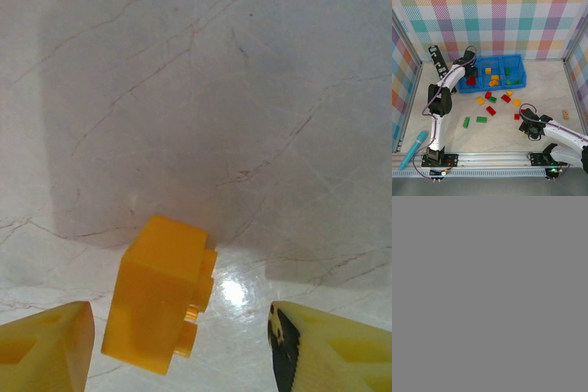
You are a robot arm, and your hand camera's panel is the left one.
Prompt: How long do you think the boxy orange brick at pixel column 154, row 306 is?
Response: 4.3 centimeters

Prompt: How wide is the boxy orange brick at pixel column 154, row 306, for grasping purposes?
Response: 2.4 centimeters

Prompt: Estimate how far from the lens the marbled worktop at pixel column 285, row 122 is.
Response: 9.0 centimeters

